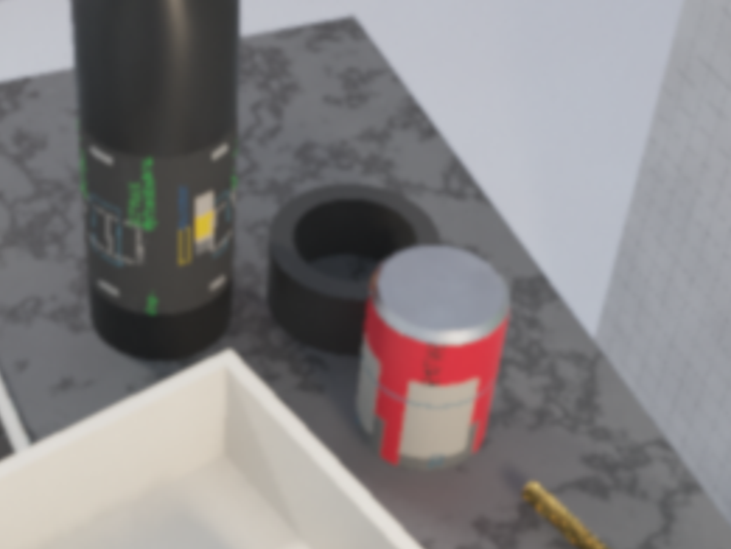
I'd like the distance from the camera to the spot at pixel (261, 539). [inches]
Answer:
31.7 in
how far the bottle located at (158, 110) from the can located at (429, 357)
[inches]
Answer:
7.4 in
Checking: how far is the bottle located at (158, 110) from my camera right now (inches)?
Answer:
30.3 in
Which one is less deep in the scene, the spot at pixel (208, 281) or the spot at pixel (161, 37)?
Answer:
The spot at pixel (161, 37)
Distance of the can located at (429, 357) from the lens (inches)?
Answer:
30.9 in
